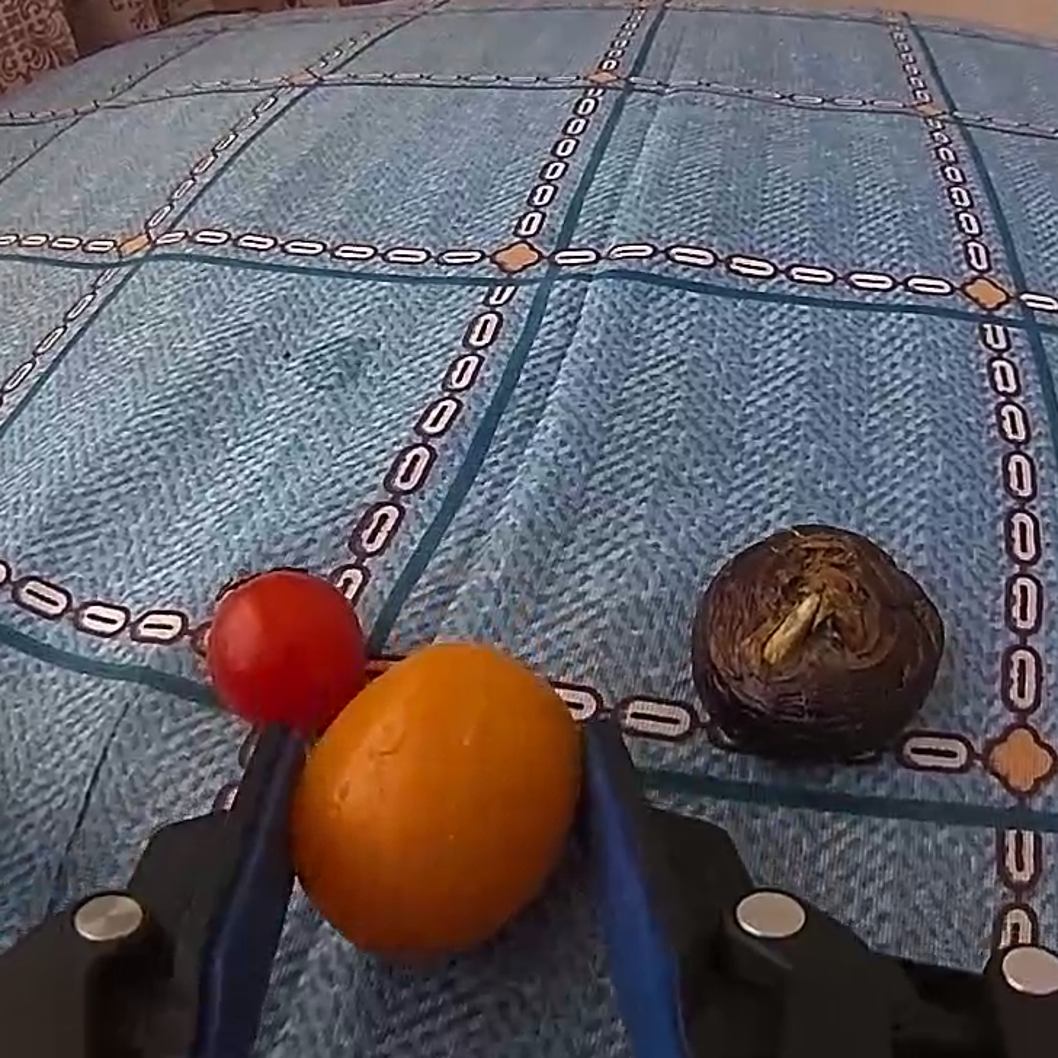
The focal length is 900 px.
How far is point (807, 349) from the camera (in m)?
0.19
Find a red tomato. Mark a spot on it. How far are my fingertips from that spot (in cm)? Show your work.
Where the fingertips would meet: at (445, 767), depth: about 12.9 cm
Red tomato: at (282, 645), depth: about 14.1 cm
Ahead = object depth - fingertip depth = 14.1 - 12.9 = 1.2 cm
Right of the fingertips: about -2.6 cm
Down from the fingertips: about -1.7 cm
Total distance = sqrt(ahead^2 + right^2 + down^2) = sqrt(1.2^2 + (-2.6)^2 + (-1.7)^2) = 3.3 cm
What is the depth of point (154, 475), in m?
0.20
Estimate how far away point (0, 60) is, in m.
0.50
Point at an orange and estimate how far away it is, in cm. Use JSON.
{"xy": [435, 802], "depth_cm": 10.3}
